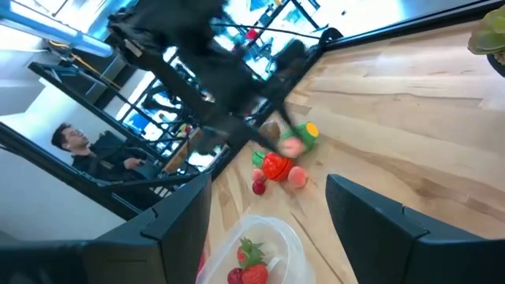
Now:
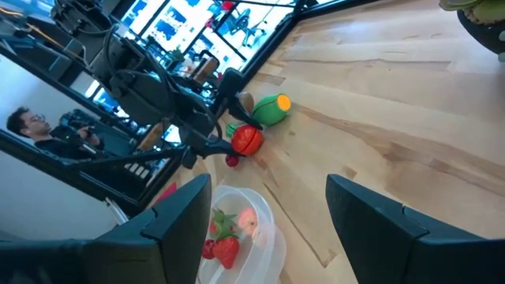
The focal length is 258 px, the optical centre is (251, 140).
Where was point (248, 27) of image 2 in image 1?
[272, 54]
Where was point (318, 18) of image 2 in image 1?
[343, 50]
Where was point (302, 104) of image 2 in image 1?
[329, 135]
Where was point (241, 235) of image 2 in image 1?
[269, 264]
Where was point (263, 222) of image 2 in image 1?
[292, 252]
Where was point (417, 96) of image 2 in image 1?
[448, 132]
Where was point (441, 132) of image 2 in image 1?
[476, 170]
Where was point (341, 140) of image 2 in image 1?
[370, 172]
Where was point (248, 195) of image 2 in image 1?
[277, 224]
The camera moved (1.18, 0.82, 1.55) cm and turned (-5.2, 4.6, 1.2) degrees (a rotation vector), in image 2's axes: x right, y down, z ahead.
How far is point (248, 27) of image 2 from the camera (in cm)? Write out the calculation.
In image 1: (272, 54)
Lens distortion: small
With the camera's turn undone = (272, 54) rotated by (5.2, -4.6, -1.2) degrees = (249, 27)
Disparity in x = 249 - 248 = 1 px, too small to triangulate
Depth ≈ 412.8 cm
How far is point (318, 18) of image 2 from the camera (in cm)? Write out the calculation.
In image 1: (343, 50)
Lens distortion: small
With the camera's turn undone = (343, 50) rotated by (5.2, -4.6, -1.2) degrees = (321, 24)
Disparity in y = 24 - 18 = 6 px, too small to triangulate
Depth ≈ 62.7 cm
